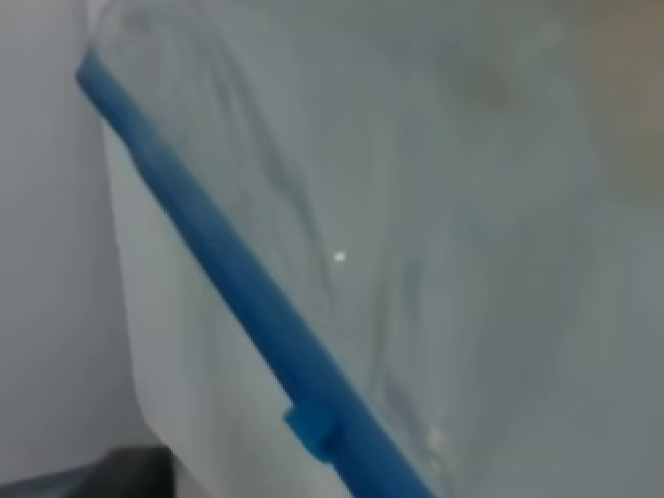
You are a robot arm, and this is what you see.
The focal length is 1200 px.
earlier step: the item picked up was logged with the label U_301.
Let me check the distance from the bag near (558, 233) to the spot at (442, 5).
0.07 meters
I need to know: is the spot at (442, 5) over 0.1 meters from the camera?
Yes
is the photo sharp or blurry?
it's pretty blurry, with soft edges all over.
Report the depth value at the bag near (558, 233).
0.28 meters
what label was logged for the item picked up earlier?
it was U_301
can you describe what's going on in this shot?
it's a blurry close-up of a pale, see-through sheet or bag that looks like plastic. a long blue strip with a small tab runs diagonally across it. there's a plain grey area on the left and something dark in the bottom left corner.
depth of the spot at (253, 488)
0.11 meters
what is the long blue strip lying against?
it's against a pale, see-through material that looks like plastic.
